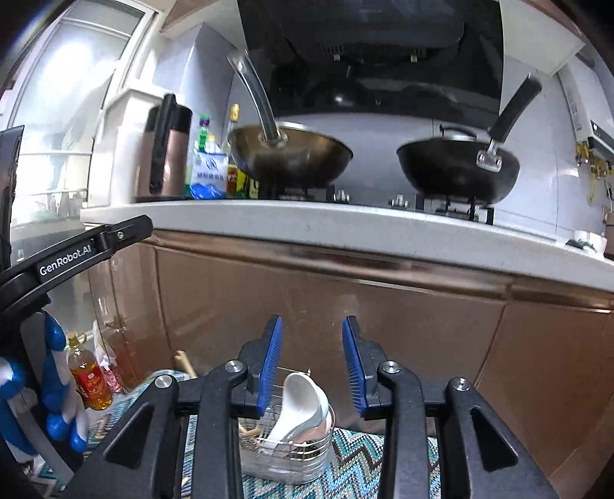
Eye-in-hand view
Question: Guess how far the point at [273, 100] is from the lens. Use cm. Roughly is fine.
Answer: It's roughly 74 centimetres from the lens.

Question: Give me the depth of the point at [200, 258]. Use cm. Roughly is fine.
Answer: Looks like 34 centimetres.

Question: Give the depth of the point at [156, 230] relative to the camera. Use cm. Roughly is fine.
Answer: 36 centimetres.

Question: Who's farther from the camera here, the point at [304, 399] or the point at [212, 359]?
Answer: The point at [212, 359] is more distant.

